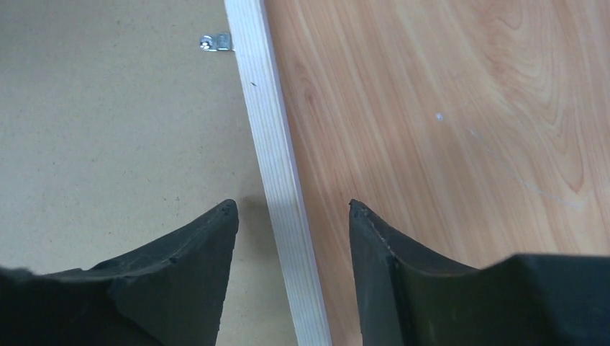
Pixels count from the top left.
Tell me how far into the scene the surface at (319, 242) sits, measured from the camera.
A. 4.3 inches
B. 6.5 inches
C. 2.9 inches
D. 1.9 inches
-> B
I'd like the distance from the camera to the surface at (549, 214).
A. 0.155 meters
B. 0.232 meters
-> A
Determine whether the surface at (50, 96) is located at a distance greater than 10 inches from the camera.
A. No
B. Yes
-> A
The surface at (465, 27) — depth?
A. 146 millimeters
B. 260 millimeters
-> A
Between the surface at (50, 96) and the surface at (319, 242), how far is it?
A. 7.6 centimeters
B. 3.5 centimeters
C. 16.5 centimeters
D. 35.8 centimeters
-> C
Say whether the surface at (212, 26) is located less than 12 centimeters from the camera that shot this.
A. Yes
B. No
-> B
